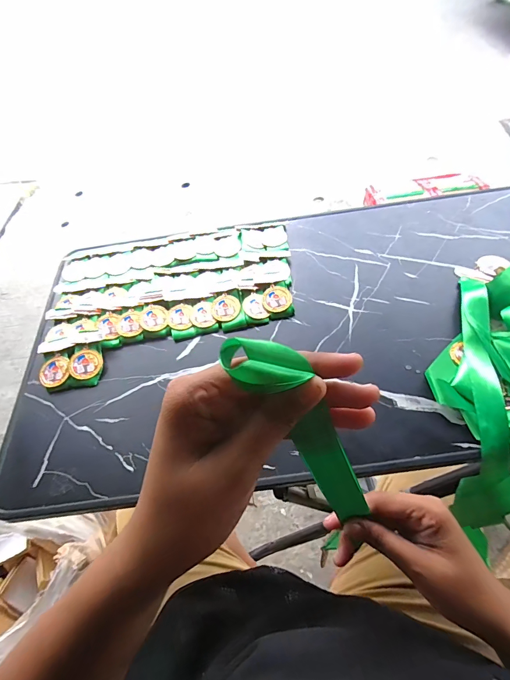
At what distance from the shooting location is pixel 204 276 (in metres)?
0.489

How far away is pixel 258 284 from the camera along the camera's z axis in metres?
0.467

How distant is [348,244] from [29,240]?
6.170ft

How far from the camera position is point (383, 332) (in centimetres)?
42.6

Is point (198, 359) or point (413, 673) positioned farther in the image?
point (198, 359)

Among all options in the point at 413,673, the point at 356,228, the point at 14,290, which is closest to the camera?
the point at 413,673

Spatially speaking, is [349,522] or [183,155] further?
[183,155]

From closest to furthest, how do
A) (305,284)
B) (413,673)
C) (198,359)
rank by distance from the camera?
(413,673)
(198,359)
(305,284)

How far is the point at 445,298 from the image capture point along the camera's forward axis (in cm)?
44.4

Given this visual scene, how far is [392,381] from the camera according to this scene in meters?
0.388

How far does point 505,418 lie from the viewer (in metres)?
0.336

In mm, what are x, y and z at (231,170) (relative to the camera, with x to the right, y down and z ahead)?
(-140, -1003, 2097)

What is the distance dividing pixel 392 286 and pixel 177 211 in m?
1.723

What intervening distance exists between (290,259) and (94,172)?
2.115m

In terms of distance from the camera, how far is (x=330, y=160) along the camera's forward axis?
2.174 metres

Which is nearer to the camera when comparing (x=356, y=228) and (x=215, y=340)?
(x=215, y=340)

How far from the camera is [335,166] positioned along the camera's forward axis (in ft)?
6.927

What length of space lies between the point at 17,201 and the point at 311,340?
2.331 m

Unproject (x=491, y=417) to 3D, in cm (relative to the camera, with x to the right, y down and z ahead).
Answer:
(22.7, 7.5, 33.9)

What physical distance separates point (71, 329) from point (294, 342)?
28.3 cm

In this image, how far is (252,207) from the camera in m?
1.912

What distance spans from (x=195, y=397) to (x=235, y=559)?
1.604ft

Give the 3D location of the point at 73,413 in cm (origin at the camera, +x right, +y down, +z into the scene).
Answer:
(-20.3, 8.2, 39.7)
